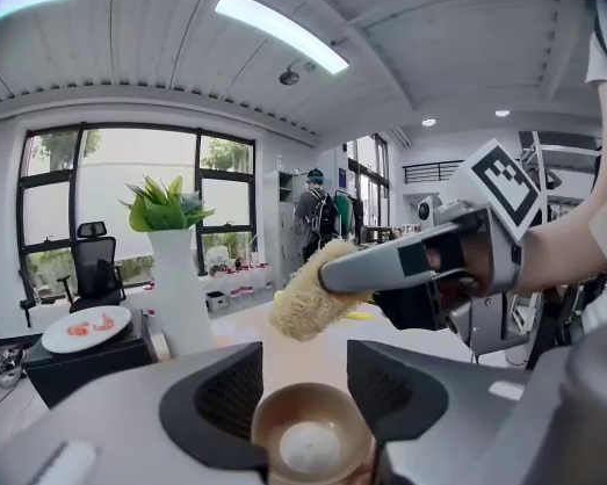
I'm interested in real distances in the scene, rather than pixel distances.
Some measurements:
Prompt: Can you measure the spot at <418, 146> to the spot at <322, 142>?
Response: 5.650 meters

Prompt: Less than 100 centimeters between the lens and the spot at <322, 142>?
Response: nope

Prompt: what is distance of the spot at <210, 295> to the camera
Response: 2.023 meters

